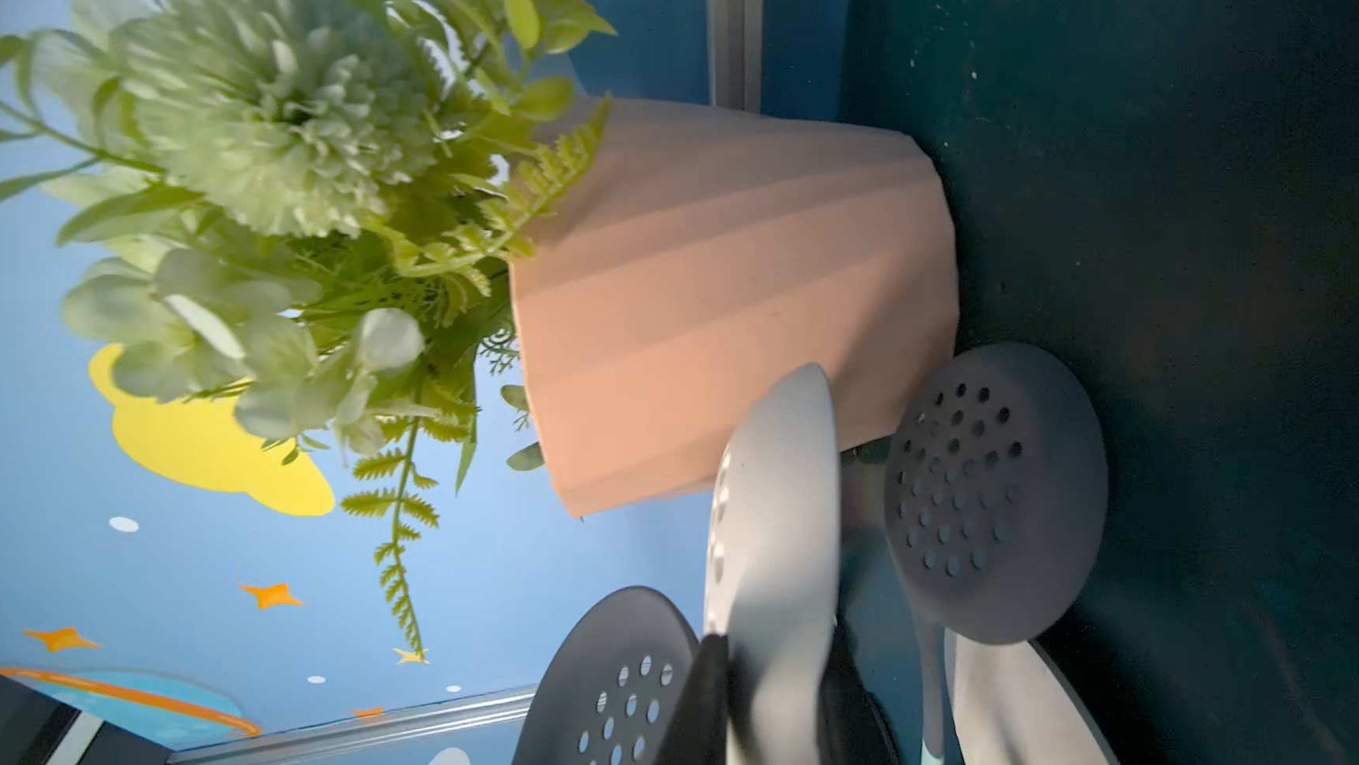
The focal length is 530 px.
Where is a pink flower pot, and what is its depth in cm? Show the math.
Pixel: (746, 247)
Edge pixels: (517, 326), (952, 232)
Span in the image = sqrt((952 - 517)^2 + (326 - 232)^2) = 445 px
Real span ≈ 18.0 cm
Depth = focal length * real span / span in the image = 530 * 18.0 / 445 = 21.4 cm
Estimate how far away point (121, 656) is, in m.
0.585
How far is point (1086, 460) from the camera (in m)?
0.153
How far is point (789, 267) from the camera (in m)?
0.209
